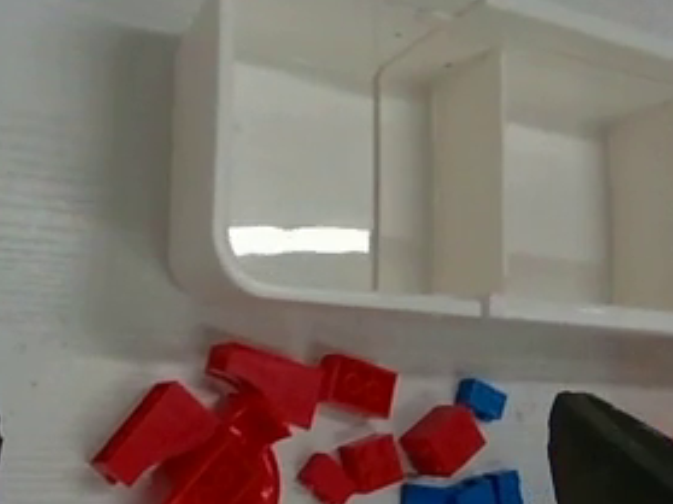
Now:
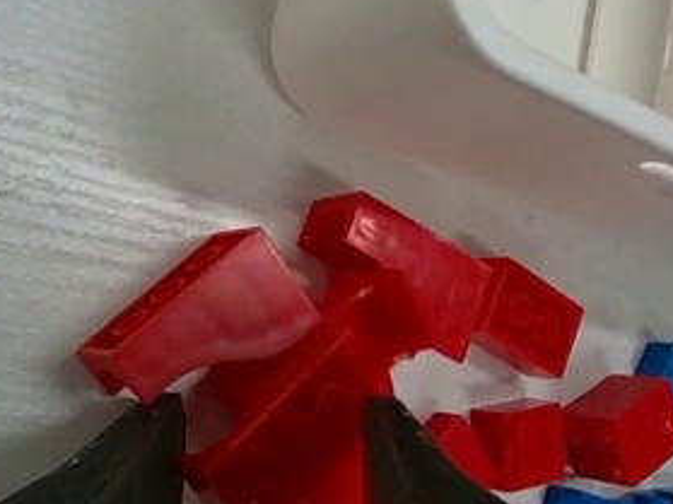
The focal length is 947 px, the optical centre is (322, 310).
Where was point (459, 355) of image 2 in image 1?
[307, 426]
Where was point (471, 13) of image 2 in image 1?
[239, 275]
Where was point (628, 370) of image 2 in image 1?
[449, 400]
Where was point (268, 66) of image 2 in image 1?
[171, 275]
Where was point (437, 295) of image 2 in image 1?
[285, 396]
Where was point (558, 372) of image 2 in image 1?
[386, 416]
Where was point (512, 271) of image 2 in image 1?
[343, 361]
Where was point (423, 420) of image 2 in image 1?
[306, 459]
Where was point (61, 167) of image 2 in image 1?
[64, 363]
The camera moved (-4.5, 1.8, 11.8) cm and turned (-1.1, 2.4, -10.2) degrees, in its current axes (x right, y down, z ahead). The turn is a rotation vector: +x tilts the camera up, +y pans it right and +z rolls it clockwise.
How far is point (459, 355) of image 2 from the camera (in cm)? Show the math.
Match in image 1: (307, 426)
Lens distortion: small
Corrected for the turn = (307, 426) rotated by (1.1, -2.4, 10.2) degrees = (249, 400)
Shift in x = 249 - 459 = -210 px
Pixels from centre = 249 - 322 = -73 px
Depth = (focal length · move right - pixels from centre · move ahead) / shift = (947 · (-4.5) - (-73) · 11.8) / (-210) = (-4261.5 - (-861.4)) / (-210) = -3400.1 / (-210) = 16.2 cm
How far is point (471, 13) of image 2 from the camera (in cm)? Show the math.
Match in image 1: (239, 275)
Lens distortion: small
Corrected for the turn = (239, 275) rotated by (1.1, -2.4, 10.2) degrees = (208, 239)
Shift in x = 208 - 471 = -263 px
Pixels from centre = 208 - 322 = -114 px
Depth = (focal length · move right - pixels from centre · move ahead) / shift = (947 · (-4.5) - (-114) · 11.8) / (-263) = (-4261.5 - (-1345.2)) / (-263) = -2916.3 / (-263) = 11.1 cm
